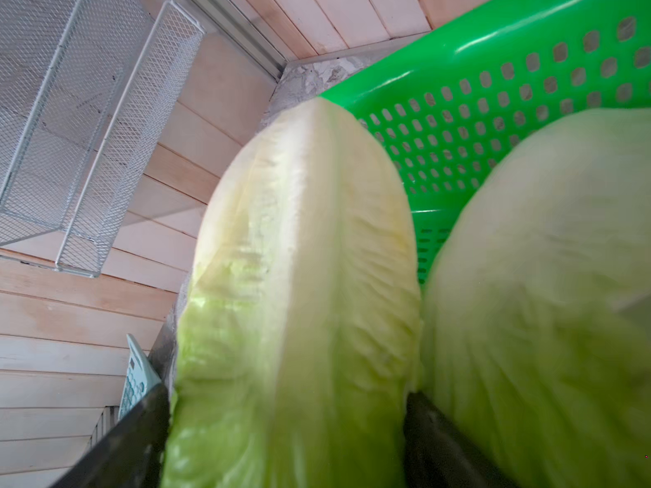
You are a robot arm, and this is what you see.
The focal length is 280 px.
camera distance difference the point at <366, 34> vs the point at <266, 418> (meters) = 0.260
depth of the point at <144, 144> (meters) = 0.344
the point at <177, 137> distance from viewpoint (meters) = 0.414
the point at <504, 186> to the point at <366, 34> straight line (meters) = 0.306
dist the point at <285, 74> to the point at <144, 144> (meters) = 0.247
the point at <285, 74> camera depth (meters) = 0.448
